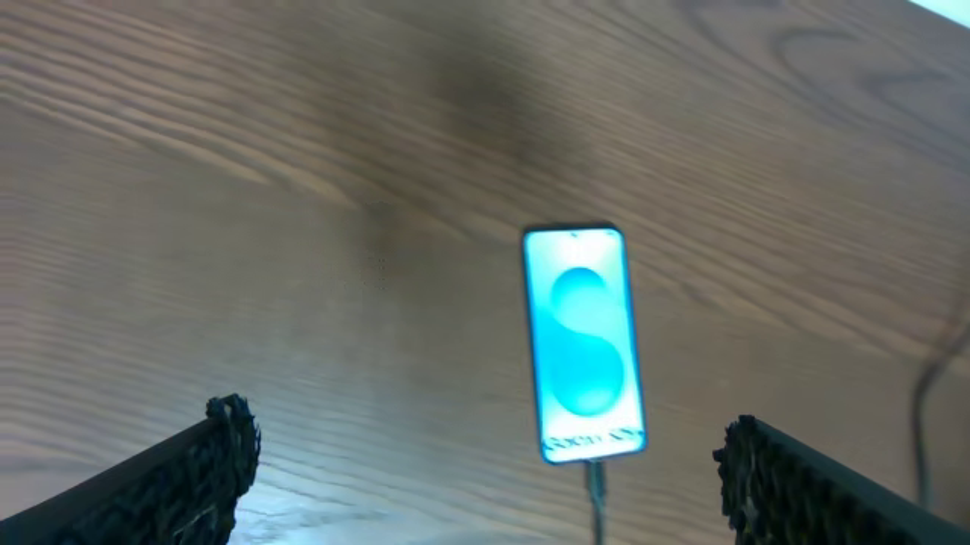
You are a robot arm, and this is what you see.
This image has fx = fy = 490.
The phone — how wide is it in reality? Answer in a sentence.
It's about 2.9 inches across.
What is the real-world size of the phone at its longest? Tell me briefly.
Looks like 6.2 inches.
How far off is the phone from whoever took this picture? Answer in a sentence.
The phone sits about 13.0 inches away.
